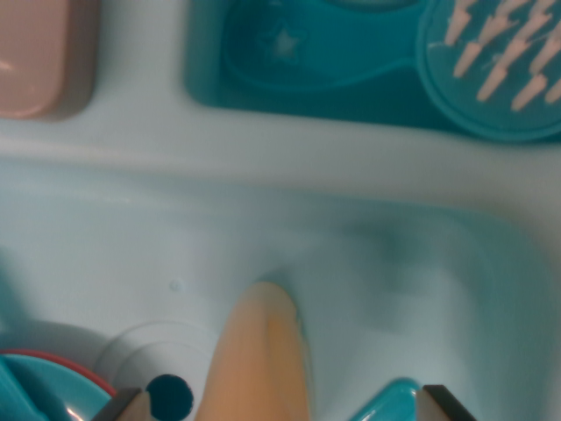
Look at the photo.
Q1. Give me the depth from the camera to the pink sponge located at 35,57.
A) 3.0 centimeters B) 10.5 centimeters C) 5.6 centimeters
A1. B

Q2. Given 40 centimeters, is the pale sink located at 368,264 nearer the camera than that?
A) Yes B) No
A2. A

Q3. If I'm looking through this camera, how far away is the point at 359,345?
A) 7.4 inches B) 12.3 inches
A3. A

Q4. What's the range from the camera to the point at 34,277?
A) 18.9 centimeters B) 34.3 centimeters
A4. A

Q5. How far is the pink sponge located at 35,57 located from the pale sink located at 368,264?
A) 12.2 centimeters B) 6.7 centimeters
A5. A

